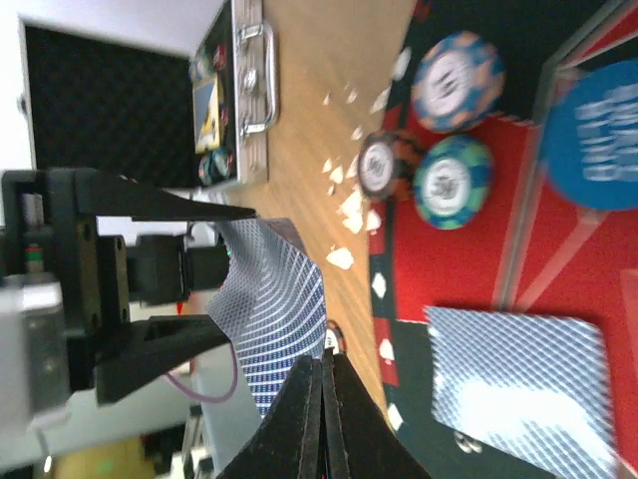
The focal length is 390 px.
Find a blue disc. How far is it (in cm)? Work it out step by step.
Pixel: (598, 135)
Endpoints: (588, 73), (588, 208)
Size in pixels = 208 - 73 = 135 px
Real size: about 4.7 cm
Depth = focal length * real size / size in pixels = 390 * 4.7 / 135 = 13.6 cm
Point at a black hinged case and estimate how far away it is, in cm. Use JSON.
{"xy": [239, 89], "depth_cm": 40.0}
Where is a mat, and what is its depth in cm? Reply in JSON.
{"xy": [439, 264], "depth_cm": 20.7}
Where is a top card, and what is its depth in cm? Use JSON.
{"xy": [274, 299], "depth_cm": 15.2}
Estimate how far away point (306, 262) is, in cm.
13.0
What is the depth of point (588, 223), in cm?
14.0
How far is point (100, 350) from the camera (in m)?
0.18
